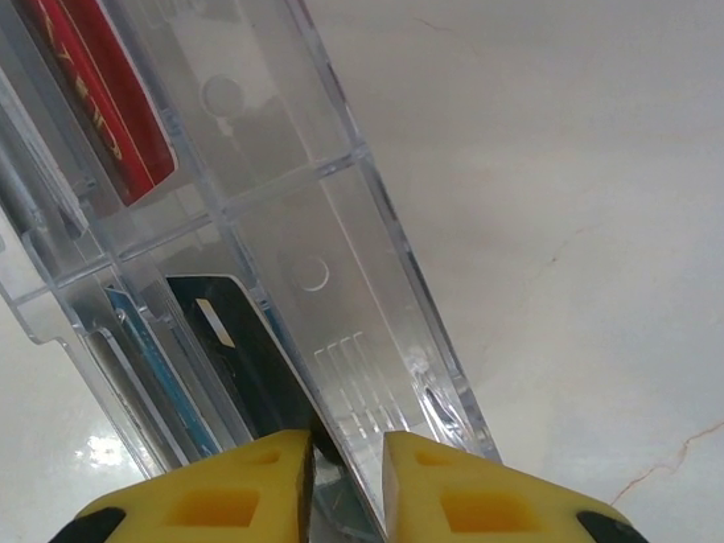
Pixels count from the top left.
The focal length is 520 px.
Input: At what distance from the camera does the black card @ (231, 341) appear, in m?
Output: 0.107
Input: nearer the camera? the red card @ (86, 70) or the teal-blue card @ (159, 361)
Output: red card
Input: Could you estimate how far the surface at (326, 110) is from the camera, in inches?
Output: 6.2
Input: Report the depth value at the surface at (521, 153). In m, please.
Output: 0.168
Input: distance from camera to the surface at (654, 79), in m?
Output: 0.167
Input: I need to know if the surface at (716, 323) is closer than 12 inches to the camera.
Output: Yep
